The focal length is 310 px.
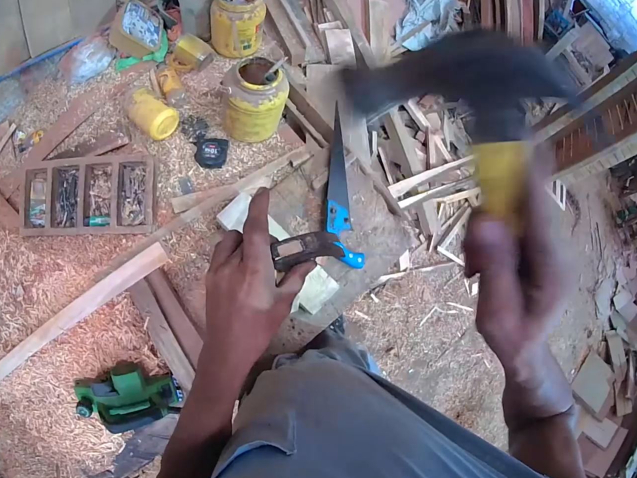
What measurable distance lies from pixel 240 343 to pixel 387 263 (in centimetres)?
61.7

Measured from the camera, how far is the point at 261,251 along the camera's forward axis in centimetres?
27.3

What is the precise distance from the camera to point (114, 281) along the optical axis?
20.08 inches

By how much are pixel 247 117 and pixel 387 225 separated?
0.455m

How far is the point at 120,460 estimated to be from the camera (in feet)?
1.631

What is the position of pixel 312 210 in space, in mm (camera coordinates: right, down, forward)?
(-14, -71, 765)

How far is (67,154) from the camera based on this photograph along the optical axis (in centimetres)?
55.3

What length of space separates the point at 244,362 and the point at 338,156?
2.059 feet

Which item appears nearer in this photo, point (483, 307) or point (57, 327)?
point (483, 307)

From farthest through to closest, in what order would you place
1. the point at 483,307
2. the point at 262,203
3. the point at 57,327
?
the point at 57,327, the point at 262,203, the point at 483,307

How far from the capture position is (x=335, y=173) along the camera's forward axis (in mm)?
774

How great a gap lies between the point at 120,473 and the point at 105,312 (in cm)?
46.5

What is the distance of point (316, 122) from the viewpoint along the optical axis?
84.2 centimetres

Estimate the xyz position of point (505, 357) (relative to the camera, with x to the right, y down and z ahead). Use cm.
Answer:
(14.5, 8.8, 18.7)

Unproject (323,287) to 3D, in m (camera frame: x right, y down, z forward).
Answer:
(0.012, 0.110, 0.688)

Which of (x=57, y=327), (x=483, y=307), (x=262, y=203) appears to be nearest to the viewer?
(x=483, y=307)

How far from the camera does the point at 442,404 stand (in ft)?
4.707

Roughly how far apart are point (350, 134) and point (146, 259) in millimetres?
842

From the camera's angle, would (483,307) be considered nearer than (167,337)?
Yes

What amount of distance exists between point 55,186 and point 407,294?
1.493m

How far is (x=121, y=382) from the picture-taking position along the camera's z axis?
48.0cm

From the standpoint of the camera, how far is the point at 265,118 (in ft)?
2.159
